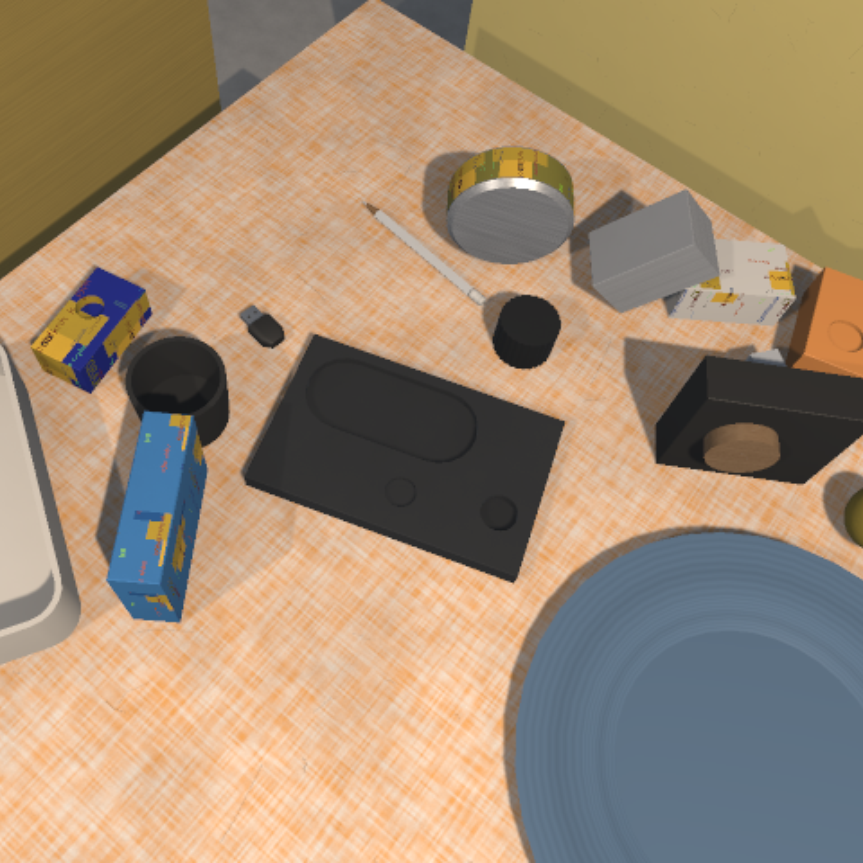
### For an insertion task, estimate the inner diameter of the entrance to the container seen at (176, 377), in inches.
2.0 inches

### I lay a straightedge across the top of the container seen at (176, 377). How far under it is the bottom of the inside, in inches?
1.5 inches

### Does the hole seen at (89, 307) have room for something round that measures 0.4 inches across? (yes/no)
yes

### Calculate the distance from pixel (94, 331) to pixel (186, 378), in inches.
2.4 inches

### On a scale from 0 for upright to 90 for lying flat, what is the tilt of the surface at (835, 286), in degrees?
90 deg

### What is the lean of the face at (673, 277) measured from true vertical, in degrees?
0 deg

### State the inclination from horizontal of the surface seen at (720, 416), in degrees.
90 deg

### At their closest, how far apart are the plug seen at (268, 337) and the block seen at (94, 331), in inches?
2.3 inches

